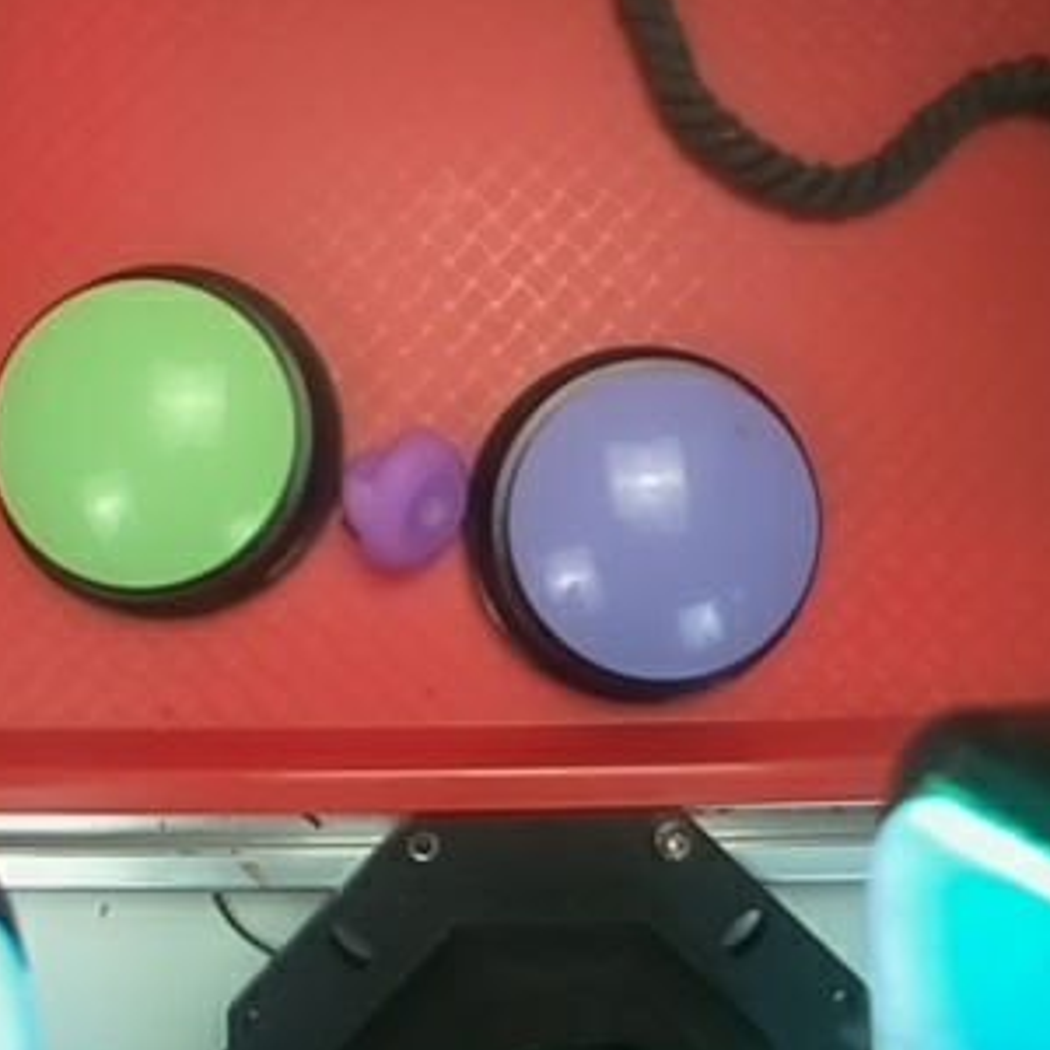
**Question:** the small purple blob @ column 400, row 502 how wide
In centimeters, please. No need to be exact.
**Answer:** The width across the small purple blob @ column 400, row 502 works out to 3 centimeters.

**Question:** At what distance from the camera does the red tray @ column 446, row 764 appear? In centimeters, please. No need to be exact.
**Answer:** The depth of the red tray @ column 446, row 764 is 31 centimeters.

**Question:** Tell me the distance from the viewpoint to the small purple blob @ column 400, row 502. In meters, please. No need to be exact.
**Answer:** The z-distance from the camera to the small purple blob @ column 400, row 502 is 0.31 meters.

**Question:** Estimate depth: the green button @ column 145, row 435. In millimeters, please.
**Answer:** The green button @ column 145, row 435 lies at roughly 292 millimeters from the camera.

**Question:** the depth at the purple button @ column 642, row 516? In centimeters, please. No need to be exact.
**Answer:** The purple button @ column 642, row 516 has a depth from the camera of 28 centimeters.

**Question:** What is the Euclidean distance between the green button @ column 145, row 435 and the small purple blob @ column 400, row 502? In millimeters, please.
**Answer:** The green button @ column 145, row 435 and the small purple blob @ column 400, row 502 are 68 millimeters apart.

